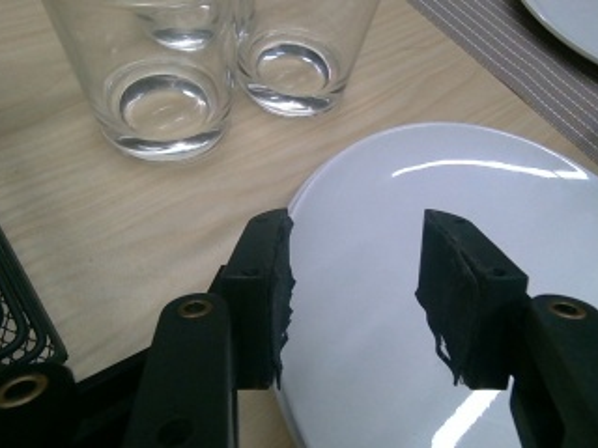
[INFO] lens-to-spot at column 96, row 310 distance: 0.161 meters
[INFO] camera-to-spot at column 157, row 193 distance: 0.191 meters
[INFO] the spot at column 301, row 297 distance from viewpoint: 0.156 meters
[INFO] the spot at column 393, row 303 observed depth: 0.173 meters
[INFO] the spot at column 496, row 148 range from camera: 0.212 meters
[INFO] the spot at column 496, row 148 distance from the spot at column 96, row 310: 0.205 meters
